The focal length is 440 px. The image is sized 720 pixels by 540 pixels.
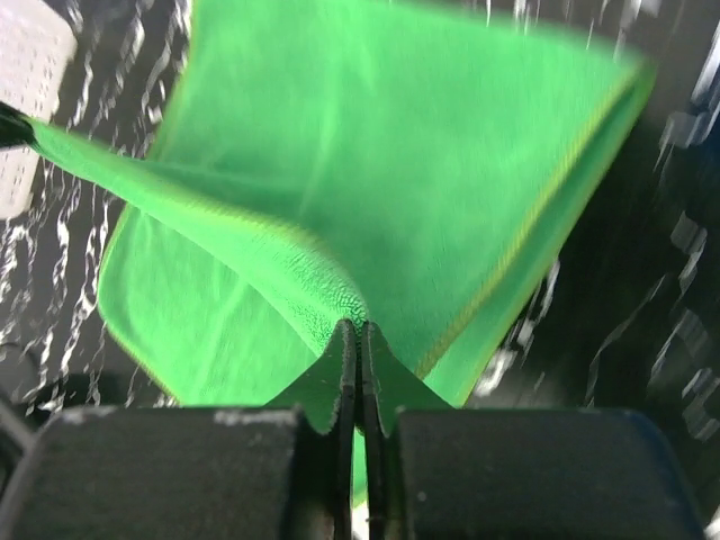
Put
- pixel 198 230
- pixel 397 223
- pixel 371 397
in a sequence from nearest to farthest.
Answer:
pixel 371 397 → pixel 198 230 → pixel 397 223

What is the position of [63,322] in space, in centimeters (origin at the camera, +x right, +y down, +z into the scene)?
(-27.4, 4.3, 39.7)

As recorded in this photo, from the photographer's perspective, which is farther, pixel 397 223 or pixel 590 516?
pixel 397 223

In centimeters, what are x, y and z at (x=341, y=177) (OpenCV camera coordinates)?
(-1.4, -5.8, 26.4)

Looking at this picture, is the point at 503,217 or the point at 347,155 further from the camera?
the point at 347,155

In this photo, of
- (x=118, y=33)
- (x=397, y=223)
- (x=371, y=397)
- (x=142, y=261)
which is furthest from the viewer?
(x=118, y=33)

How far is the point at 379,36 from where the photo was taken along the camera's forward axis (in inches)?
10.21

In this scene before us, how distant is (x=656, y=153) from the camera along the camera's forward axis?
7.68 inches

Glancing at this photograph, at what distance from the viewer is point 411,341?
0.749 ft

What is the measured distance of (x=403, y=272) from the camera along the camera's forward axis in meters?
0.238

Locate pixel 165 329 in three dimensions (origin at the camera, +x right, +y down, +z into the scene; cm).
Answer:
(-14.7, 4.0, 32.5)

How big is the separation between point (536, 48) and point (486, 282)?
11.9 cm

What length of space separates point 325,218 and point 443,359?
106 millimetres

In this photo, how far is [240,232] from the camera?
0.187 meters

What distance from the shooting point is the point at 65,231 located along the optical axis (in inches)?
15.93

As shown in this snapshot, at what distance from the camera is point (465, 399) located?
8.79 inches

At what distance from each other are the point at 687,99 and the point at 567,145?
0.051 meters

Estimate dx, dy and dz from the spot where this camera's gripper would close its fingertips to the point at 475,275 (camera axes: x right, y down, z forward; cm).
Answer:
(5.7, -1.9, 7.0)

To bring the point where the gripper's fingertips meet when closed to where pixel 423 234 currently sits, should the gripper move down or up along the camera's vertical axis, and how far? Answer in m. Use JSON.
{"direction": "up", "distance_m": 0.041}

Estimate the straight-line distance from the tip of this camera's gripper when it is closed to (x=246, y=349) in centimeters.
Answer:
16.4

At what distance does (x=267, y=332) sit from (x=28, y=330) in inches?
11.76

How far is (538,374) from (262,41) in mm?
271

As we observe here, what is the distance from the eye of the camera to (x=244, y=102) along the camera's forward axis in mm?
306

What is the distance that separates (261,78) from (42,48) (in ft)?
0.882

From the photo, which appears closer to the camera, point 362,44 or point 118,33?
point 362,44

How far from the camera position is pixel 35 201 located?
433mm

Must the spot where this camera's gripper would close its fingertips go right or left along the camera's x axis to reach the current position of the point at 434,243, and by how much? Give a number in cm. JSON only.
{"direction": "right", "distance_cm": 3.9}
